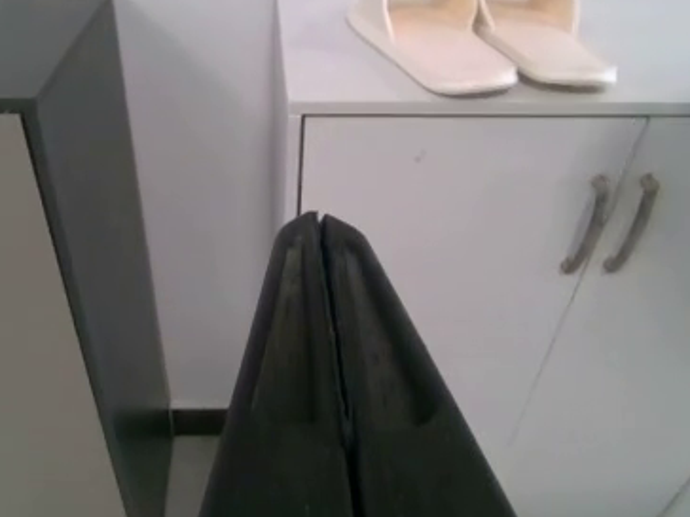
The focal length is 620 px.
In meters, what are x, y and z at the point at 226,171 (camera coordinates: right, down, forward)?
(-0.140, -0.102, 0.714)

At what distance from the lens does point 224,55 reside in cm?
66.9

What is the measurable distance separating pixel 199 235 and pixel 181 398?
1.044ft

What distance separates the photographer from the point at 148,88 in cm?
67.6

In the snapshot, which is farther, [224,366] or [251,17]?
[224,366]

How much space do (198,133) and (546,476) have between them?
575mm

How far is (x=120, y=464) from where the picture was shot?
23.97 inches

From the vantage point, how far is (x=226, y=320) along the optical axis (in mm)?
840

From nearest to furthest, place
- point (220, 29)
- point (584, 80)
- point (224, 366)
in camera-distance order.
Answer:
point (584, 80), point (220, 29), point (224, 366)

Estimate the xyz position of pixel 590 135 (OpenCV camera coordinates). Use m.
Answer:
(0.182, -0.093, 0.490)

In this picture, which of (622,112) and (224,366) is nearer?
(622,112)

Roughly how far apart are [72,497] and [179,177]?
1.218 feet

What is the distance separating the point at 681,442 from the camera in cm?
74.9

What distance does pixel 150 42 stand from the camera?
2.135ft

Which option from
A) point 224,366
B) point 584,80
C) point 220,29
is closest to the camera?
point 584,80

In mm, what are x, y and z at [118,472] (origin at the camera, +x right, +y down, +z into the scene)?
(-235, 222, 614)

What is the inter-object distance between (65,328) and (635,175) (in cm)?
48.1

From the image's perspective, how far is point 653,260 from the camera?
0.57 metres

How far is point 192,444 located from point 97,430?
361mm

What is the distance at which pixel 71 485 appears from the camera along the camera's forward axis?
23.76 inches

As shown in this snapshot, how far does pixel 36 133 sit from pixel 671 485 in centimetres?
80.4

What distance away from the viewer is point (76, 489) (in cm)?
61.1
